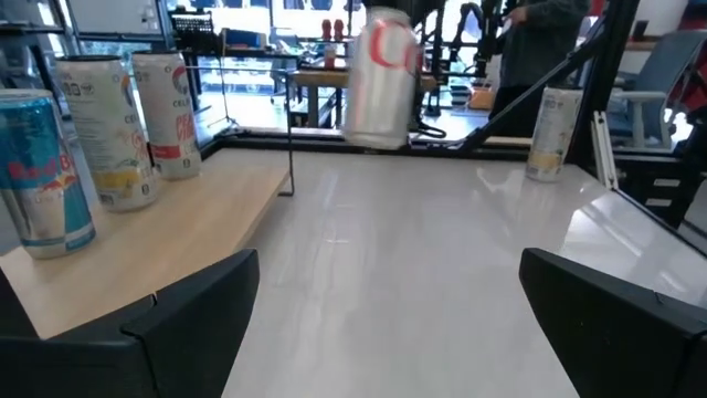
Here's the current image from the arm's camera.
Query: Compared with the spot at <600, 240>, is the spot at <554, 323> closer to the camera? True or false?
Result: True
Query: Compared with the spot at <559, 373>, is the spot at <604, 121> closer to the camera? True or false?
Result: False
Query: Compared with the spot at <209, 96>, is the spot at <468, 238> closer to the camera? True or false?
Result: True
Query: depth from camera for the spot at <625, 43>
In centimetres, please. Round it. Number only.
Result: 62
